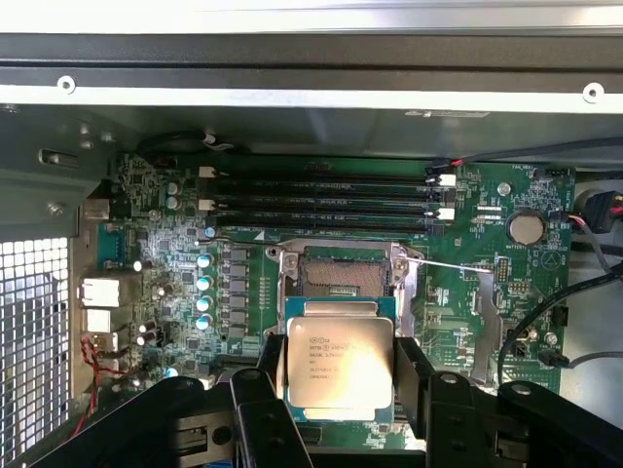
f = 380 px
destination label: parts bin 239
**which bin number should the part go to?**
bin 239

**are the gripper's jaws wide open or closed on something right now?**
closed on something

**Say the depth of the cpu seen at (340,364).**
141 mm

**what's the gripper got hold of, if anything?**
a cpu

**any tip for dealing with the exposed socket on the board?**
don't touch the pins inside

